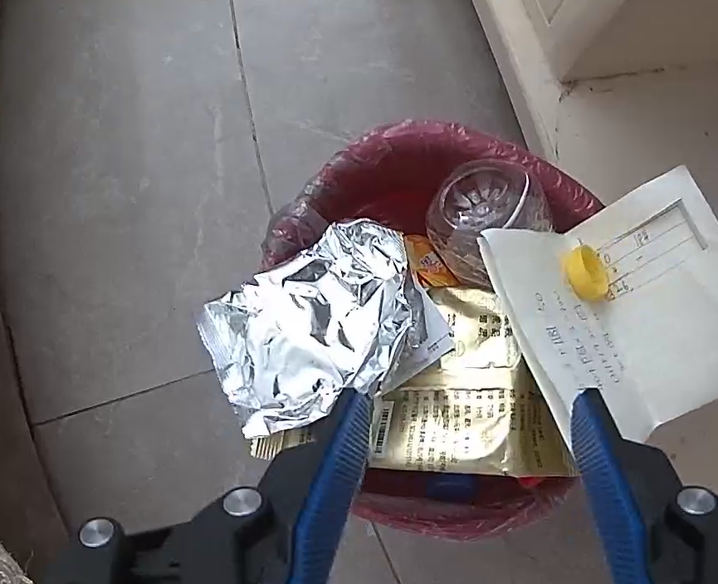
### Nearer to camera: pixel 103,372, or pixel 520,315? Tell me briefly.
The nearer one is pixel 520,315.

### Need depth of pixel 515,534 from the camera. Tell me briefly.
The camera is 18.9 inches from pixel 515,534.

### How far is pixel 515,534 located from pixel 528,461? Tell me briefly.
It comes to 12.6 inches.

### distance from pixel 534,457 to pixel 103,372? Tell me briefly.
18.2 inches

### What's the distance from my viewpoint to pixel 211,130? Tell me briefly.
It's about 20.6 inches away.

